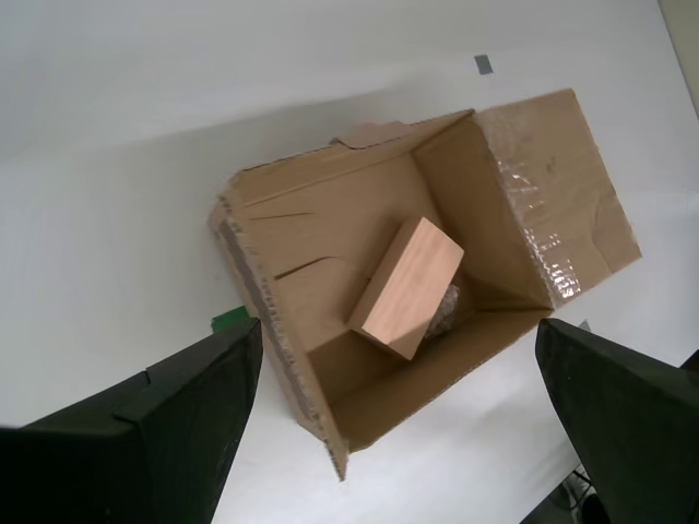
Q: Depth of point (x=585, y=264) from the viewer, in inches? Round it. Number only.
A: 15
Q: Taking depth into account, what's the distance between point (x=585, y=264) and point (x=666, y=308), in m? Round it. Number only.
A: 0.40
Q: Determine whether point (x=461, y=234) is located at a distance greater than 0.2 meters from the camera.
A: yes
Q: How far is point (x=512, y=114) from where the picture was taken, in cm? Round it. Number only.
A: 36
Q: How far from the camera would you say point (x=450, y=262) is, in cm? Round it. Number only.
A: 42
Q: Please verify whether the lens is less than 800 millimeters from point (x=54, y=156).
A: yes
